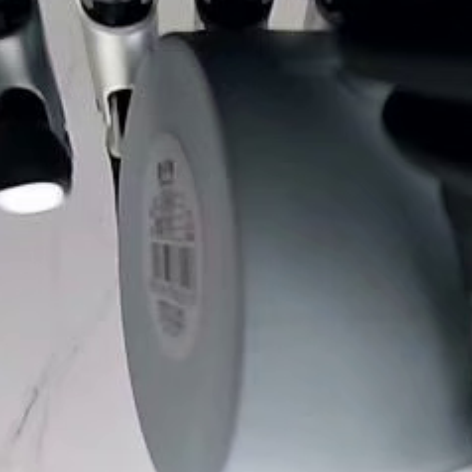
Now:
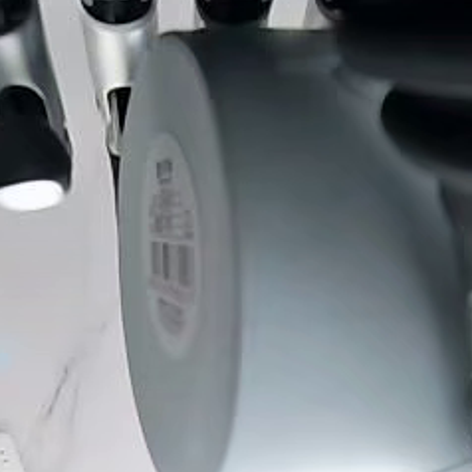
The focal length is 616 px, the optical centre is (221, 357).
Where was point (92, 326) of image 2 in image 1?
[63, 346]
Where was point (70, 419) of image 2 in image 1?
[39, 442]
